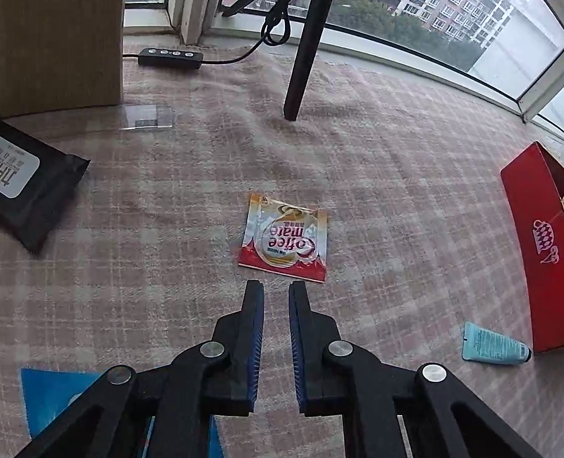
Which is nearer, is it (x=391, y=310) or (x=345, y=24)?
(x=391, y=310)

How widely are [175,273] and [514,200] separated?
46.4cm

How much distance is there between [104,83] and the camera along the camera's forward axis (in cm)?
20.5

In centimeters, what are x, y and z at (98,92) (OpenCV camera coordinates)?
(-16.0, -11.7, 20.9)

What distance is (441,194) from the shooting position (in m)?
0.313

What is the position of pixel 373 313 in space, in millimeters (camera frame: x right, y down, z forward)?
(70, 65, 219)

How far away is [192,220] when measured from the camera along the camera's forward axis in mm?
206

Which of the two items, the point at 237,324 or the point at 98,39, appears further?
the point at 98,39

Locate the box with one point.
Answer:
(543, 241)

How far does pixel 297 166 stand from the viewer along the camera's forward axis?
25.7 centimetres

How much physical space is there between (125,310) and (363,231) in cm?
19.3

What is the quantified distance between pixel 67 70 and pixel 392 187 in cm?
32.2

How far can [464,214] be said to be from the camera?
313 millimetres

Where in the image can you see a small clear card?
(147, 117)

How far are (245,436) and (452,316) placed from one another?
206mm

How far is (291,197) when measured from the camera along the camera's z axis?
0.242 m

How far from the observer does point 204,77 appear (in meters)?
0.274

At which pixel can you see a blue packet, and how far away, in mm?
[55, 394], 124 mm

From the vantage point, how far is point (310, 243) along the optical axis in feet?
0.746

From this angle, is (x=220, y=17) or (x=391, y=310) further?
(x=220, y=17)
